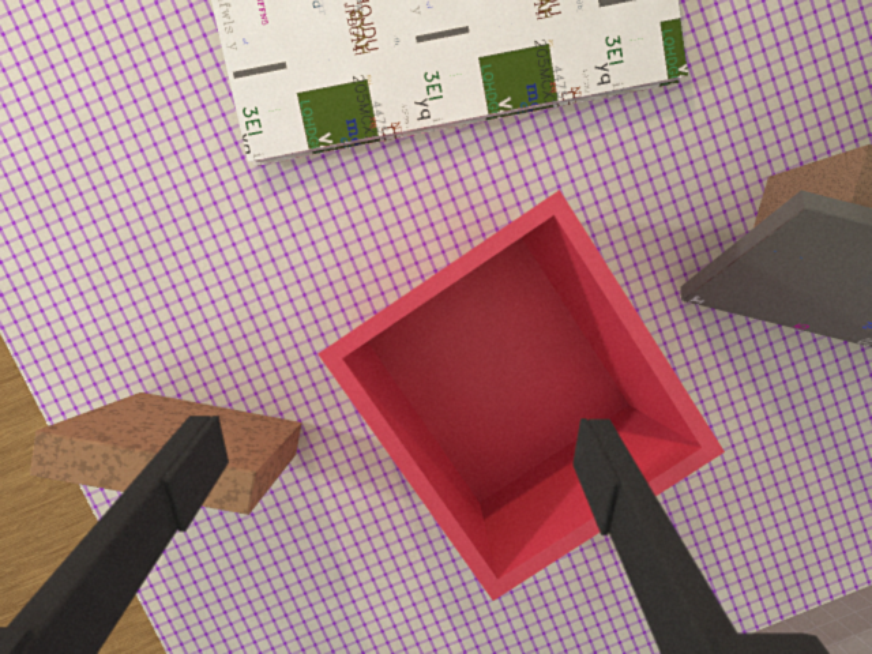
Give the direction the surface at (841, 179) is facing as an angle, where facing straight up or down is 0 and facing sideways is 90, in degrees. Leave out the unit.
90

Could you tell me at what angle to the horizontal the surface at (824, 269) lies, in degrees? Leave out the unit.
59

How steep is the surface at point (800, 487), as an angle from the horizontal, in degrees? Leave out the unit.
0

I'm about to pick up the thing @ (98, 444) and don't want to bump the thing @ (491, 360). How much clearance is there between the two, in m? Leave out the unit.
0.051

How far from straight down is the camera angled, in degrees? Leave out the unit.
5

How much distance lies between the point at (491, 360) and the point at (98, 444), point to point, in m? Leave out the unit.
0.187

